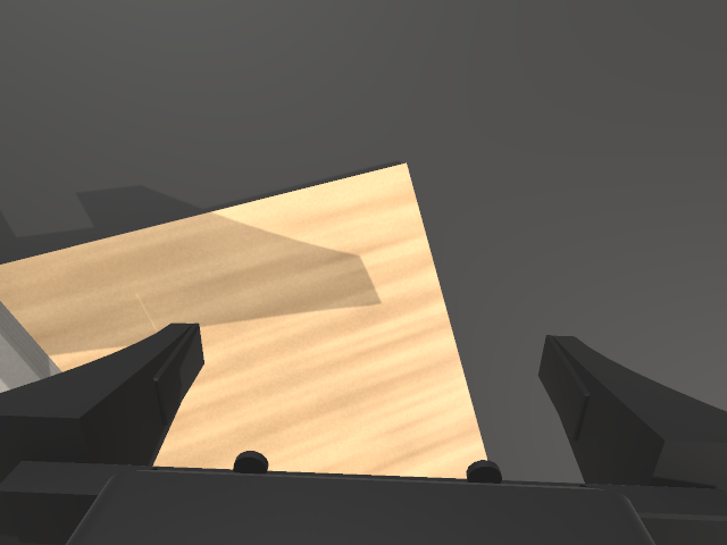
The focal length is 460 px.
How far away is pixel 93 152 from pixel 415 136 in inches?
3.68

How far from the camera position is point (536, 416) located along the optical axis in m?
0.159

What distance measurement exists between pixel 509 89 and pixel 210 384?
0.134 m

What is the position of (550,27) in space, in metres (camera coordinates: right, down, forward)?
(0.064, -0.084, 0.159)

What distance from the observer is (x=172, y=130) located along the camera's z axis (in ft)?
0.433

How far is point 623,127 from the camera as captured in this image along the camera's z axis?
16.6 centimetres

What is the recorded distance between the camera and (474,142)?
0.153m

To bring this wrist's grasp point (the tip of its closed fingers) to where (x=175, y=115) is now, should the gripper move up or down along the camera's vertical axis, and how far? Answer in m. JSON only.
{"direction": "up", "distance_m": 0.065}

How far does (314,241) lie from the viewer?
139mm

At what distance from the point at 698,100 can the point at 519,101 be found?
0.075 m

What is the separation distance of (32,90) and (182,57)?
40 mm

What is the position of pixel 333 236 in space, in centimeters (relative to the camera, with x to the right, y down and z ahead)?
(-0.9, -1.1, 14.1)

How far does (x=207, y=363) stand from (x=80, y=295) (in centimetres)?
3.8

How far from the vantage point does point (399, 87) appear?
0.483ft

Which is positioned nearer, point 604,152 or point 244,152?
point 244,152

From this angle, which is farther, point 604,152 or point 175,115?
point 604,152

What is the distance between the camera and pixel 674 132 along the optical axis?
17.1 centimetres

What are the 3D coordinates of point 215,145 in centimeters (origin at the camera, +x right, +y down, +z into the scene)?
(-4.3, -3.7, 13.5)

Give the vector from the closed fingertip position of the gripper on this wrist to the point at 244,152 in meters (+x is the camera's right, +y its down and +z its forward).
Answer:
(-0.037, -0.055, 0.016)

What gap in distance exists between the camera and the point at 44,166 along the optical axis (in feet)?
0.409

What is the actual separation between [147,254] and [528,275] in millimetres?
120

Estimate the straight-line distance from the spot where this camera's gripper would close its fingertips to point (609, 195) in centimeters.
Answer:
10.8

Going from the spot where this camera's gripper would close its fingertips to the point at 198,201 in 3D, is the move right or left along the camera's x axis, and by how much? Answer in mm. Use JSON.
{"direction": "left", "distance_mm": 49}

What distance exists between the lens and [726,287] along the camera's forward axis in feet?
0.581
